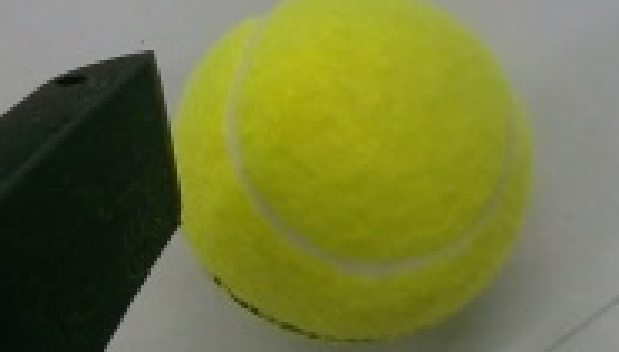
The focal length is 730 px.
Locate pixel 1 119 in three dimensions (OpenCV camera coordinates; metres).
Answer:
(-0.032, -0.006, 0.084)

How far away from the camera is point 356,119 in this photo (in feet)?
0.356

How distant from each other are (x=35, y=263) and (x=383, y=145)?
51mm

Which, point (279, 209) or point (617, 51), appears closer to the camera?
point (279, 209)

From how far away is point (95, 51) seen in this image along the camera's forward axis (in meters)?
0.192

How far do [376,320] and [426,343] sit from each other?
4.0cm

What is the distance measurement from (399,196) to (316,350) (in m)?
0.062

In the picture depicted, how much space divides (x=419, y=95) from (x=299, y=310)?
40 millimetres

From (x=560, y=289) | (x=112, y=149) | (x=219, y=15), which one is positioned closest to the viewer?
(x=112, y=149)

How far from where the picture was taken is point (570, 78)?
170 millimetres

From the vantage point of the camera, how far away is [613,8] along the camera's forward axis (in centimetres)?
17.4

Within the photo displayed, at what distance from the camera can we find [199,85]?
0.128 m

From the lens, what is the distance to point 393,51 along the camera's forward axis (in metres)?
0.112

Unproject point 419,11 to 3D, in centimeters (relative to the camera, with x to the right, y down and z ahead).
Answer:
(1.8, -2.7, 12.0)

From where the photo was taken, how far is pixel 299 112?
11.0 cm

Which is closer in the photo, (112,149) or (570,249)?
(112,149)

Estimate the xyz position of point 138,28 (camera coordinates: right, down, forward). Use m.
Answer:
(-0.041, -0.037, 0.193)

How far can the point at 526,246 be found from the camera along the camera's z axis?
0.159 metres

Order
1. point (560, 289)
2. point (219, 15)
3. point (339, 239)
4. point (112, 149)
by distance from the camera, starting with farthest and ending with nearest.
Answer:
point (219, 15) > point (560, 289) > point (339, 239) > point (112, 149)

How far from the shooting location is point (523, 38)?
0.176 meters

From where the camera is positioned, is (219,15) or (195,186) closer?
(195,186)

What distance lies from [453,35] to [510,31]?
0.214 feet

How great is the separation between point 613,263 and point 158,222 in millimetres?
103
